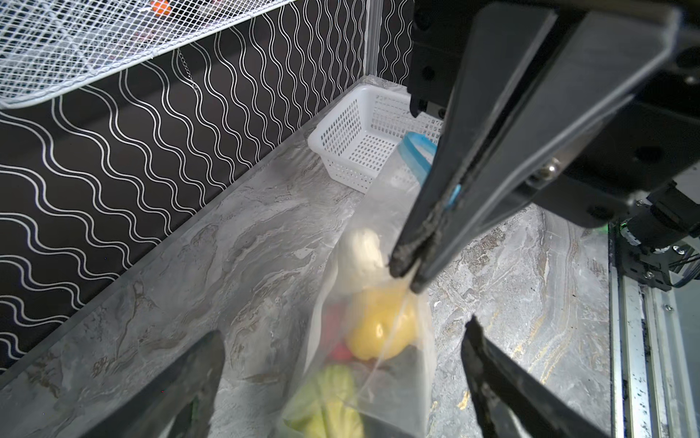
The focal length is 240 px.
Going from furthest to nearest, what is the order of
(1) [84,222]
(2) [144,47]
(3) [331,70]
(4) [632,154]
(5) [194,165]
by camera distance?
(3) [331,70] > (5) [194,165] > (1) [84,222] > (2) [144,47] > (4) [632,154]

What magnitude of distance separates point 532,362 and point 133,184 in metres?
0.685

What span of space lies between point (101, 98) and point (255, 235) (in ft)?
0.955

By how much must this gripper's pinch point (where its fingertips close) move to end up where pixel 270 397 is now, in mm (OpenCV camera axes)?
(-99, 194, 238)

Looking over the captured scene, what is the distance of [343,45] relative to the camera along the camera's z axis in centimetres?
74.7

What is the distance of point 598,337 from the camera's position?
0.378m

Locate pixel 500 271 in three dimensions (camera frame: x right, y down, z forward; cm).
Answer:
(28.2, 11.3, 44.0)

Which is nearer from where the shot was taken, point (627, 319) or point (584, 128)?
point (584, 128)

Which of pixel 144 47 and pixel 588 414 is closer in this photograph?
pixel 144 47

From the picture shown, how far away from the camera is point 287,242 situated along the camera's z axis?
473 millimetres

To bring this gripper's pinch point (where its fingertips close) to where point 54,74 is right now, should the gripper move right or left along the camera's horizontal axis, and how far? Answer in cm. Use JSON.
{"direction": "left", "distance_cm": 24.2}

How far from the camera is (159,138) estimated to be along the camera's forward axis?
0.425m

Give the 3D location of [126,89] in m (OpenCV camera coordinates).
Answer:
(-0.322, -0.160, 0.362)

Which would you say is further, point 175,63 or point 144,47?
point 175,63

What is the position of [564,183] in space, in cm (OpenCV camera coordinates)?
(8.8, -0.8, 9.8)

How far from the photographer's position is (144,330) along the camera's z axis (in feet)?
1.242

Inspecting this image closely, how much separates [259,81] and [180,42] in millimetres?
296

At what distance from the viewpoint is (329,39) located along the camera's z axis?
688mm

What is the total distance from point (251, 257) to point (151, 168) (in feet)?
0.744

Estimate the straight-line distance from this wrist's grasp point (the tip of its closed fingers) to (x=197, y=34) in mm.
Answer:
342

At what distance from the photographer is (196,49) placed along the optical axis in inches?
16.49

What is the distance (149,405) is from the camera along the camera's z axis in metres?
0.061

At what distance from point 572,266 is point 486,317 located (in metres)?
0.206

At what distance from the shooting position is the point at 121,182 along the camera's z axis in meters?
0.401

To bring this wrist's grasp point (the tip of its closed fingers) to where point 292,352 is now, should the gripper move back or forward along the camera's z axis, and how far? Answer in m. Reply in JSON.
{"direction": "forward", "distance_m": 0.270}

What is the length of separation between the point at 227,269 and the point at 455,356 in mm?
396

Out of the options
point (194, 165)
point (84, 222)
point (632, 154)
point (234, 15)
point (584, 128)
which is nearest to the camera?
point (584, 128)
